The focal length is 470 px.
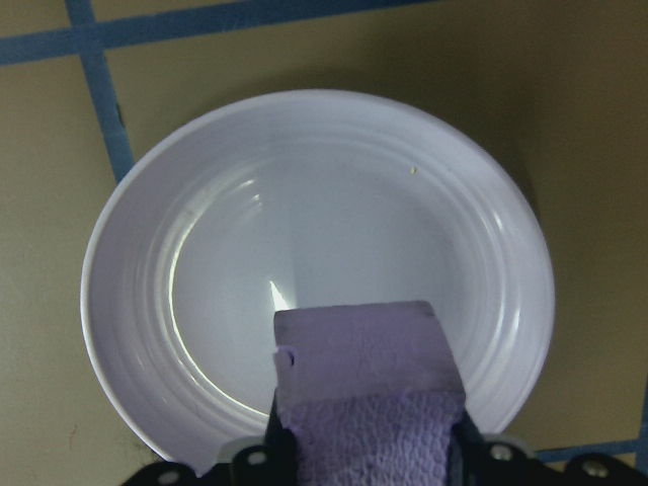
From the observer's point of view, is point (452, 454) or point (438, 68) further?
point (438, 68)

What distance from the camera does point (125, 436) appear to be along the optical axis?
25.0 cm

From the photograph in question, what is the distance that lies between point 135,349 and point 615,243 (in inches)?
8.80

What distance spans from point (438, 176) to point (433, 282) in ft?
0.173

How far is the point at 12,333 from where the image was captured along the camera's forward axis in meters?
0.227

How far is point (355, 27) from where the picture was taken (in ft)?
0.594

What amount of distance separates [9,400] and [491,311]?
0.809 feet

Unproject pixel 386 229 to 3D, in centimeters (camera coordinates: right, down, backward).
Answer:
(2.5, -0.5, -20.7)

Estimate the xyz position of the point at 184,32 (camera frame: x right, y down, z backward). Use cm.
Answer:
(-5.6, -8.0, -18.1)

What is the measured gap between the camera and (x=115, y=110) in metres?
0.191

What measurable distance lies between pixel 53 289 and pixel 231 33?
14.2cm

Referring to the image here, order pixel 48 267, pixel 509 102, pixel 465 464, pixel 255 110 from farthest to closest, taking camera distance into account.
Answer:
pixel 48 267
pixel 509 102
pixel 255 110
pixel 465 464

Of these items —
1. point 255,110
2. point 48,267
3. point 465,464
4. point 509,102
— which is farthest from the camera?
point 48,267

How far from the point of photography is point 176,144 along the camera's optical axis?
171 mm

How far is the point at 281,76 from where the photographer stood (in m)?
0.187

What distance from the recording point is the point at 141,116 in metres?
0.192

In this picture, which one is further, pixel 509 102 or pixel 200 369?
pixel 200 369

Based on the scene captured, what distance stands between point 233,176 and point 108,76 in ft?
0.206

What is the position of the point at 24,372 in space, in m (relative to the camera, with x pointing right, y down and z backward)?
(-0.154, 0.067, -0.235)

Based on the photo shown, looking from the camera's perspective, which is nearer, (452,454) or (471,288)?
(452,454)

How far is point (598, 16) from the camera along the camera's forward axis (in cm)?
18.1

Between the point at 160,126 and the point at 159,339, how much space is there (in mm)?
96

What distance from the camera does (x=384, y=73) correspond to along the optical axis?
187 mm
